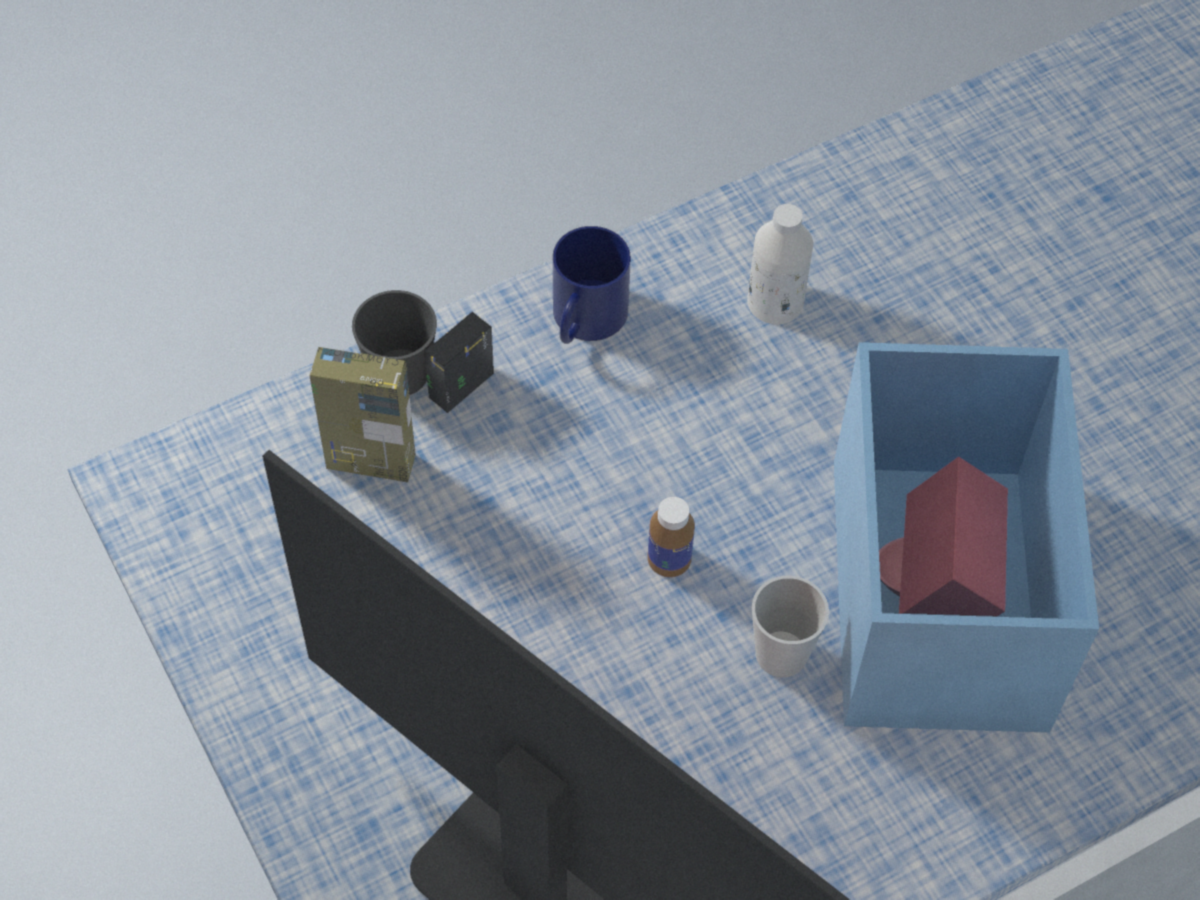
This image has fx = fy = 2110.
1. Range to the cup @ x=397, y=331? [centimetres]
224
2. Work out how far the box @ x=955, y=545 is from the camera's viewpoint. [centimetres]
196
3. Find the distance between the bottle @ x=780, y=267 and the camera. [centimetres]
221
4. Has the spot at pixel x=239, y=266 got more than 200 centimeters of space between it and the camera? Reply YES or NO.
YES
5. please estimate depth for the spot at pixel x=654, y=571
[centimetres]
213
